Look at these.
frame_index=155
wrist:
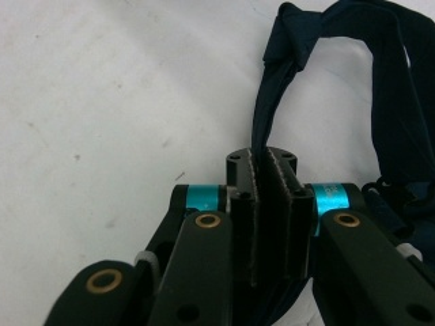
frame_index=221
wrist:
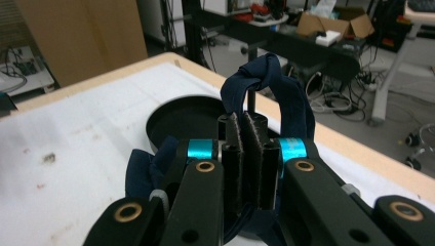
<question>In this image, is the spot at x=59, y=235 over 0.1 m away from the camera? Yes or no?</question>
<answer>Yes</answer>
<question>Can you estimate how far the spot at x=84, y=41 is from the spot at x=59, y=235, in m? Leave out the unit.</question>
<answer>1.750</answer>
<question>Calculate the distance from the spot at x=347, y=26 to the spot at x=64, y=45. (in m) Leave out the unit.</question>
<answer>2.437</answer>
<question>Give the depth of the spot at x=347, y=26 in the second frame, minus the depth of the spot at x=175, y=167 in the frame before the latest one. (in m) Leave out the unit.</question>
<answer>2.011</answer>
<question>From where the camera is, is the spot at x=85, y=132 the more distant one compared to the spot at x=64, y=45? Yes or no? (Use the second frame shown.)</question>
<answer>No</answer>
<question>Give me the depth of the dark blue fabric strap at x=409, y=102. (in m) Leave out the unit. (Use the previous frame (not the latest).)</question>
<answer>0.088</answer>
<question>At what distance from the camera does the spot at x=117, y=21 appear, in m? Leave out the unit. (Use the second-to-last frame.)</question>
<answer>0.139</answer>
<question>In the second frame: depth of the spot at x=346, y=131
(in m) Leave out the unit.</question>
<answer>1.399</answer>
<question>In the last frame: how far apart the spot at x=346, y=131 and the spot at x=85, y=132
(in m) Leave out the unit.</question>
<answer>1.450</answer>
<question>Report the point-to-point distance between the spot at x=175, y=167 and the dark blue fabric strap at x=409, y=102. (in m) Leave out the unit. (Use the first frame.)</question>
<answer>0.085</answer>
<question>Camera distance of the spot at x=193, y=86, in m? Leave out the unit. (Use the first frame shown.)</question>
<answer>0.127</answer>
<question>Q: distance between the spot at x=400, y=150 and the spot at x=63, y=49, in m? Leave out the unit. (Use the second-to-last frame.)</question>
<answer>0.145</answer>
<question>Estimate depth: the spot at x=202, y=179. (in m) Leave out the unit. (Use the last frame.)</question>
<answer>0.064</answer>
